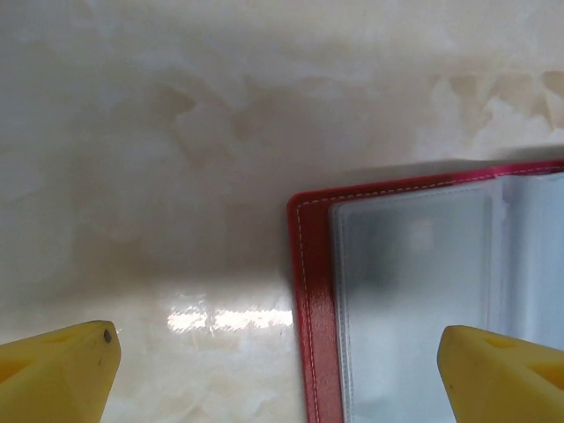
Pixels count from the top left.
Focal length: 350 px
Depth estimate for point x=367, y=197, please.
roughly 115 millimeters
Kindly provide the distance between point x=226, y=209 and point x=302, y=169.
roughly 28 millimeters
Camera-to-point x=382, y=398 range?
roughly 138 millimeters
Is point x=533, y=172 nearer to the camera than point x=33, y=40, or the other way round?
point x=33, y=40
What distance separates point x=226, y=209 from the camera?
roughly 113 millimeters
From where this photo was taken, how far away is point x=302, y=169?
roughly 114 millimeters
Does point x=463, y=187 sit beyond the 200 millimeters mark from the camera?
no
